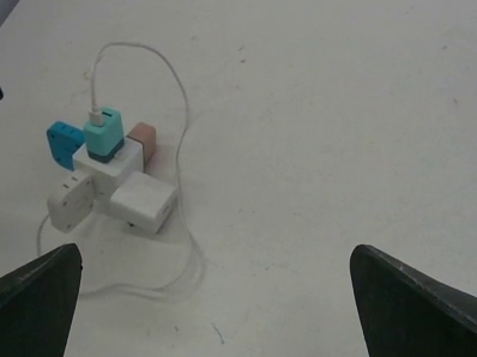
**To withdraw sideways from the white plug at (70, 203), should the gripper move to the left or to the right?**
right

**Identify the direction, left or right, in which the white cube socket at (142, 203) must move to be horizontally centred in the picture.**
right

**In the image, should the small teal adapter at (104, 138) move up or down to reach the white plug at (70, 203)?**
down

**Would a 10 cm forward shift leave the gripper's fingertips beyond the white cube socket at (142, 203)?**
No.

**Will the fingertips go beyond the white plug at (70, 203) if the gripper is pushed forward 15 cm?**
No.

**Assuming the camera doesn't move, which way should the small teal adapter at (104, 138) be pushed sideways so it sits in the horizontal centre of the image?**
right

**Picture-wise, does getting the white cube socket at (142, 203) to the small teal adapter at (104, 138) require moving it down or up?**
up

